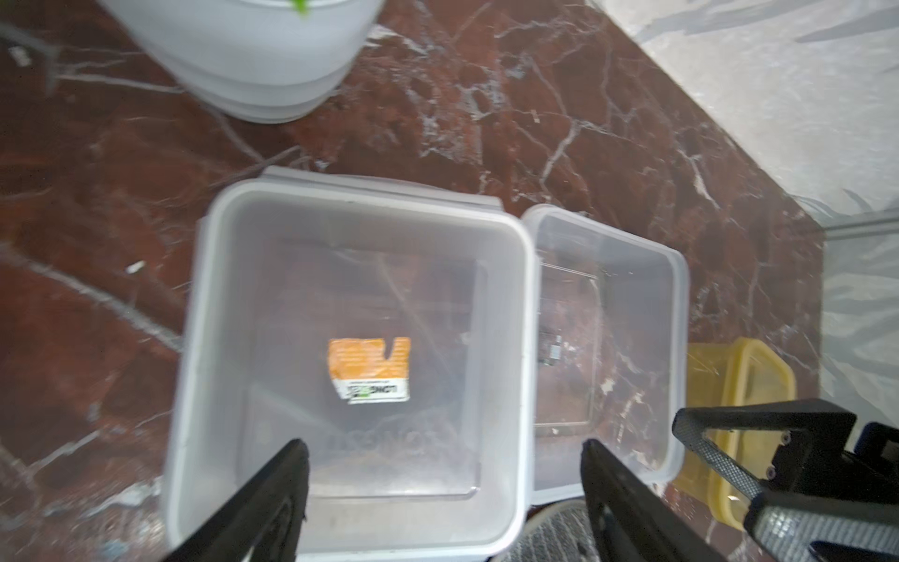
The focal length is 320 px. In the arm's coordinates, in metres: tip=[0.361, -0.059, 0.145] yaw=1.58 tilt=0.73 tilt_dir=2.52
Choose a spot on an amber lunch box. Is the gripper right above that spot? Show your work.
Amber lunch box: at (760, 382)
Spot straight below the gripper: (382, 401)
Error right in the image: about 0.408 m
Error up in the image: about -0.029 m (measured in the arm's xy plane; from this camera angle, the point appears above the landing spot)
Image right, in the arm's axes = (cos(yaw), sin(yaw)) = (cos(1.58), sin(1.58)) = (-0.009, 1.000)
Image up, in the arm's axes = (-sin(yaw), cos(yaw)) = (-1.000, -0.009)
Move = error right * image right + error up * image up = 0.408 * (-0.009, 1.000) + (-0.029) * (-1.000, -0.009) = (0.025, 0.408) m
Goal = tip + move = (0.361, -0.059) + (0.025, 0.408) = (0.386, 0.349) m
Distance to move = sqrt(0.025^2 + 0.408^2) = 0.409 m
Lined up (within 0.02 m)? 0.409 >= 0.02, so no
